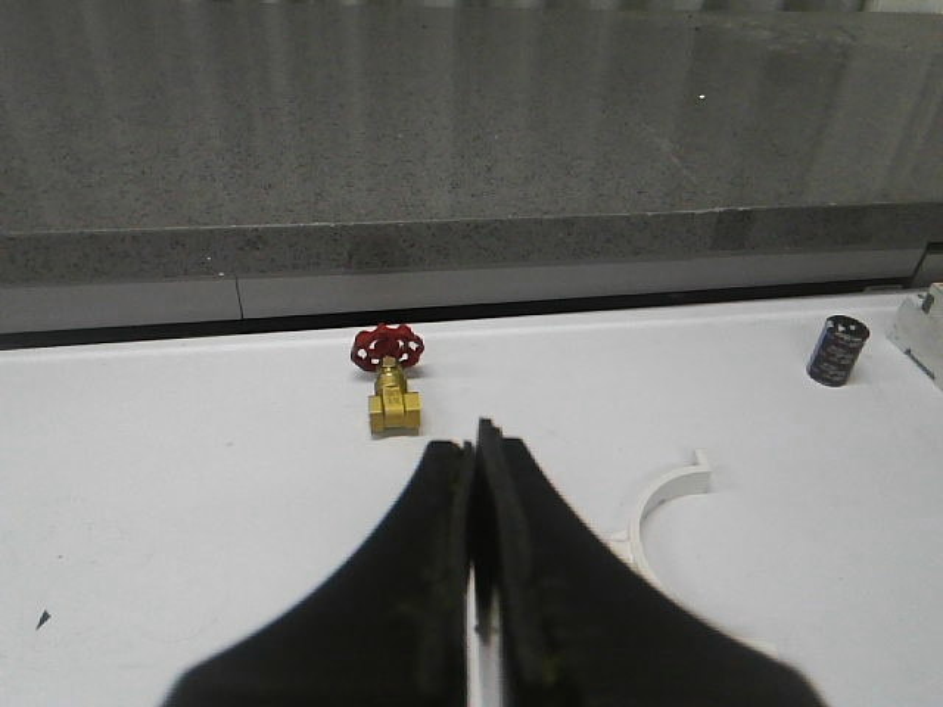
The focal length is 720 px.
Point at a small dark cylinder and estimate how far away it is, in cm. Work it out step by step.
Location: (843, 338)
Edges: (821, 383), (852, 318)
Apparent span = sqrt((852 - 821)^2 + (383 - 318)^2) = 72 px
Actual span ≈ 5.2 cm
Distance from the camera = focal length * actual span / apparent span = 720 * 5.2 / 72 = 52.0 cm
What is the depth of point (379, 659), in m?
0.063
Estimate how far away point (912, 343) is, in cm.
55.4
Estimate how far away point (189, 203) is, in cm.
52.4
